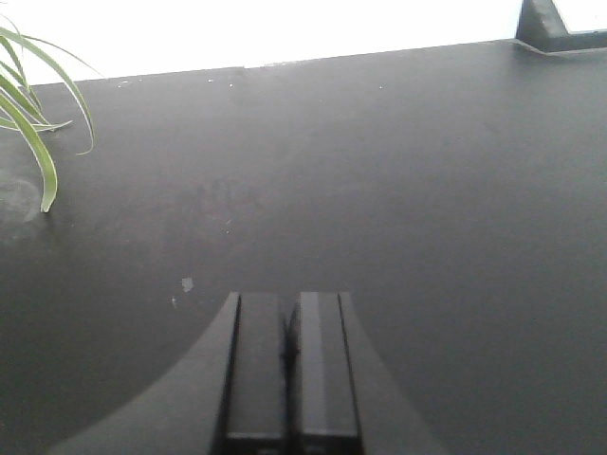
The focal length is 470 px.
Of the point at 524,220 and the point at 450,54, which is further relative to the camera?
the point at 450,54

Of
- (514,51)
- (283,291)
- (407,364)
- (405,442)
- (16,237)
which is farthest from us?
(514,51)

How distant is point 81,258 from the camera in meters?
0.38

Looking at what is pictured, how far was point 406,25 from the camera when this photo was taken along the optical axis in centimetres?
79.5

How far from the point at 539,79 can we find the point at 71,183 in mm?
595

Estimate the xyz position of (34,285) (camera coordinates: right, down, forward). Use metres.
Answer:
(-0.192, 0.059, 0.351)

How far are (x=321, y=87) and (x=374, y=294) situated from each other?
1.402 feet

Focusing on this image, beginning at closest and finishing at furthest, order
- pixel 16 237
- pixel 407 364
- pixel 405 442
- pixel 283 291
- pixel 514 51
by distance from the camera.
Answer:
pixel 405 442, pixel 407 364, pixel 283 291, pixel 16 237, pixel 514 51

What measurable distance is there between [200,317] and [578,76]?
599mm

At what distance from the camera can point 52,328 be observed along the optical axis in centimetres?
31.2

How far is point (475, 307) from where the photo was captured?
29.7cm

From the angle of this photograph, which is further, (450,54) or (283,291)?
(450,54)

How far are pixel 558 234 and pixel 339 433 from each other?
34.0 cm

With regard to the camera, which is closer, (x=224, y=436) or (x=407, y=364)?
(x=224, y=436)

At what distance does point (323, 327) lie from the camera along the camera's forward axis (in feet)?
0.33

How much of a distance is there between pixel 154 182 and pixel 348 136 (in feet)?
0.72

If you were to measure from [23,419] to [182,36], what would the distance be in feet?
2.06

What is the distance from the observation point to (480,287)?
0.31 meters

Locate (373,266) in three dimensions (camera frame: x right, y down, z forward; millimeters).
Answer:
(58, 44, 339)

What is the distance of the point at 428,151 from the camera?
48.3 centimetres

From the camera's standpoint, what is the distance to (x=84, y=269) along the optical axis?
1.196 ft

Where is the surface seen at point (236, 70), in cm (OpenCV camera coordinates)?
(-9.3, -22.6, 78.1)

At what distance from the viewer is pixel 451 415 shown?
236 mm
